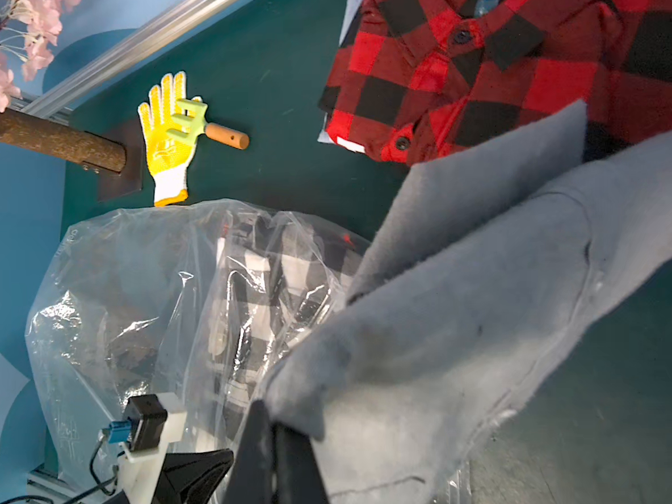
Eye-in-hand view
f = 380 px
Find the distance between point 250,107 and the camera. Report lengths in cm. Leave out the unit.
56

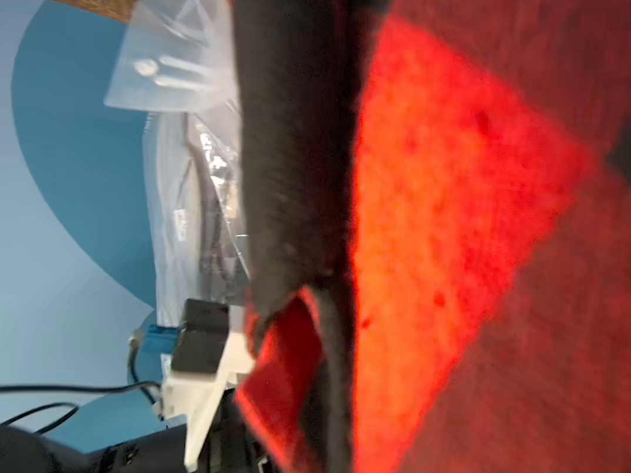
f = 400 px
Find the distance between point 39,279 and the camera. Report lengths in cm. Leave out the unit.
77

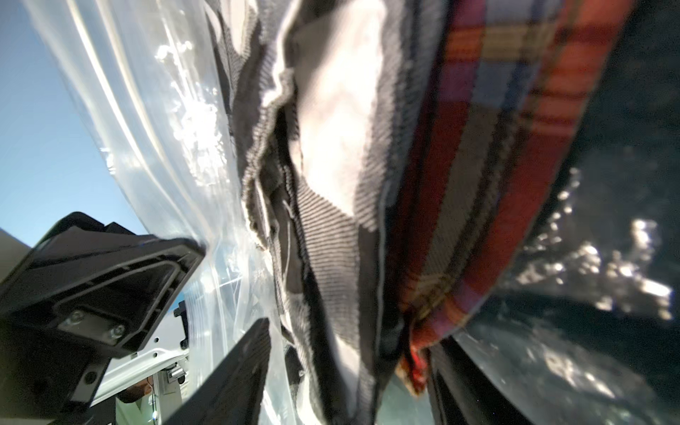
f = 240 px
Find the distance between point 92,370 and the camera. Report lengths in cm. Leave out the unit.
13

